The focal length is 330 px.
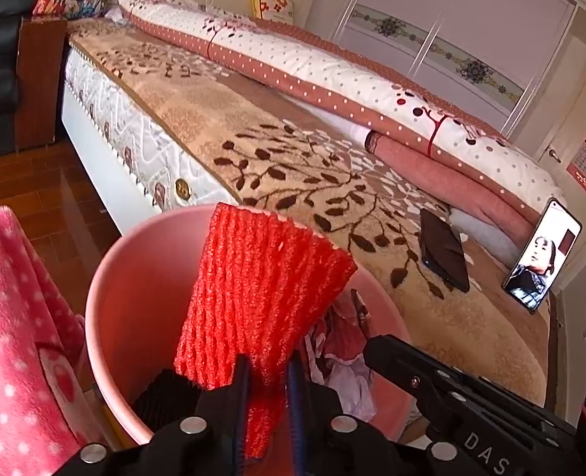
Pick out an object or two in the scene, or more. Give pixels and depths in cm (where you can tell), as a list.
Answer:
- pink plastic bin [116,300]: 18.3 cm
- red foam fruit net [260,300]

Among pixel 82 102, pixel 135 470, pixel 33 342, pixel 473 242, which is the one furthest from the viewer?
pixel 82 102

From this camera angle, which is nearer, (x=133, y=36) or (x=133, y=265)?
(x=133, y=265)

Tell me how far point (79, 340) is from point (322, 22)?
9.701ft

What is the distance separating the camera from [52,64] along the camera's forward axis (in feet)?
2.761

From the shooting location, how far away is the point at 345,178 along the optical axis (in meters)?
0.444

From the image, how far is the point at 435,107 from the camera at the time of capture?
0.481m

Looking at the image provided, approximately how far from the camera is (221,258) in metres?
0.139

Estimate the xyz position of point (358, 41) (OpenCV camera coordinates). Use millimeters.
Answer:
(613, -1799, 2563)

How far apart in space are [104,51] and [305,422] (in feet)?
3.236

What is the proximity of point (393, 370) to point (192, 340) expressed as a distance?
9.6 cm

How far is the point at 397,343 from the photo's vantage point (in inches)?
6.28

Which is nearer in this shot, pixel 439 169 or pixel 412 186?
pixel 439 169

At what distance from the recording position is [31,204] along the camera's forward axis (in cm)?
82.0

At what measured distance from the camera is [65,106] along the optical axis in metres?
0.978

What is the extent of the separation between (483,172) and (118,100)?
730 mm

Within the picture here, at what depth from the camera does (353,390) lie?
168 mm

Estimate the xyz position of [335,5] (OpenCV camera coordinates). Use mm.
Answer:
(413, -2071, 2350)
